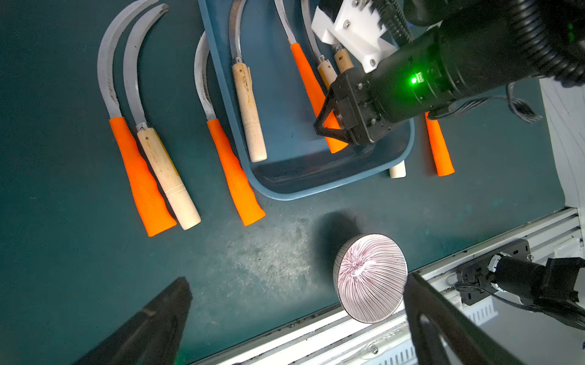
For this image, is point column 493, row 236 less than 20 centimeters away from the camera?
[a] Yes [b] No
b
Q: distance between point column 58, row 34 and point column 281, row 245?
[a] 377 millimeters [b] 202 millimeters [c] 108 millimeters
a
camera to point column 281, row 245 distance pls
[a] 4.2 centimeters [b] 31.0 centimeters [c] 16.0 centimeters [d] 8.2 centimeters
b
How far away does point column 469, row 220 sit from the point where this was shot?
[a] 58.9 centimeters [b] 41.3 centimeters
b
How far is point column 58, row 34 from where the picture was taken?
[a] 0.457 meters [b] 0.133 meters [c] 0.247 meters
c
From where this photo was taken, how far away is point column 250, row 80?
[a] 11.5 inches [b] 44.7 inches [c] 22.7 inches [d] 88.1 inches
a
